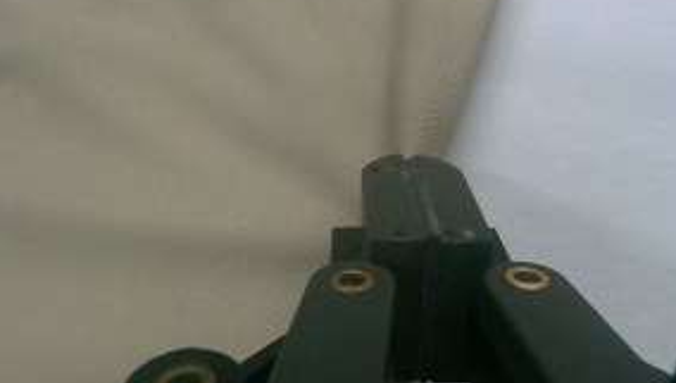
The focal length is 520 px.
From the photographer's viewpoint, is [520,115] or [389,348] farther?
[520,115]

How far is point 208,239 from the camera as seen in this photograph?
0.429 feet

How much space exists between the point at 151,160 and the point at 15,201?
1.65 inches

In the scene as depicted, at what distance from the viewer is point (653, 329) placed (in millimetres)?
100

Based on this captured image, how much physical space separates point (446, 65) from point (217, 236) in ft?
0.23

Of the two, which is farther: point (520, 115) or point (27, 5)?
point (27, 5)

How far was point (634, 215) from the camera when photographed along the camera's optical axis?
0.11 meters

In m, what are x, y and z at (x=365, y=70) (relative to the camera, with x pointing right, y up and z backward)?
(0.008, 0.033, -0.144)

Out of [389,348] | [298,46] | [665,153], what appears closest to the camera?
[389,348]

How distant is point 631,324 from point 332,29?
0.362ft

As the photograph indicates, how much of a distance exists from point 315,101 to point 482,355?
0.09m

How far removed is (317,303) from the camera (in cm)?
6.9

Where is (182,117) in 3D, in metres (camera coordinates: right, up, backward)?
(-0.046, 0.022, -0.156)

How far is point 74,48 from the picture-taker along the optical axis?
17.6 cm

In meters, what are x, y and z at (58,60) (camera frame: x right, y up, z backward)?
(-0.091, 0.043, -0.176)

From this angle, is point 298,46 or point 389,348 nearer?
point 389,348

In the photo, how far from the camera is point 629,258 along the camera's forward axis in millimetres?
107

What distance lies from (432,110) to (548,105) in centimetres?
3.1

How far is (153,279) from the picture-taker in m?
0.13

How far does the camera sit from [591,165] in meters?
0.12

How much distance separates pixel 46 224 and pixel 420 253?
0.12 meters

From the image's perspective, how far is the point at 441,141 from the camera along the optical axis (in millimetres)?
119

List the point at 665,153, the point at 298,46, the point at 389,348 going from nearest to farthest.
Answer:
the point at 389,348 < the point at 665,153 < the point at 298,46
